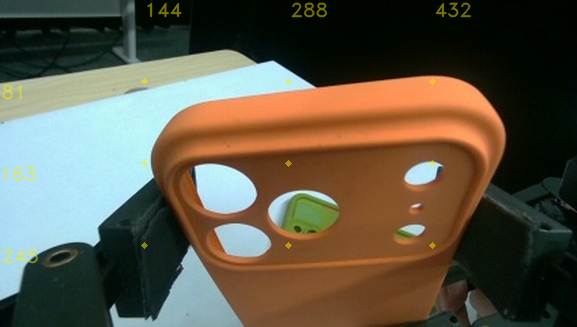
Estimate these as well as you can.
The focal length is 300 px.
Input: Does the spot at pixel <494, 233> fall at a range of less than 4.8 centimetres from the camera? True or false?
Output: False
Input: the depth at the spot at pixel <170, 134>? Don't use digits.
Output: Six centimetres
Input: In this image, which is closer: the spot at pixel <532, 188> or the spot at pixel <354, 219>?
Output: The spot at pixel <354, 219>
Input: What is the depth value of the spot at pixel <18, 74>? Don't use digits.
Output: One hundred thirty-two centimetres
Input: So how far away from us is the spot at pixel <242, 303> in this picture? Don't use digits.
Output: Ten centimetres
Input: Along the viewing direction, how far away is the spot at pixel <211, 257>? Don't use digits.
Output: Nine centimetres
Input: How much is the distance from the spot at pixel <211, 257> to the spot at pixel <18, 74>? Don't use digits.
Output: One hundred seventy-seven centimetres
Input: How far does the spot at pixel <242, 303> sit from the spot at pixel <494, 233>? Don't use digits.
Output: Eight centimetres
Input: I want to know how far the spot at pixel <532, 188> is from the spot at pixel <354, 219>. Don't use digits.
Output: Thirteen centimetres
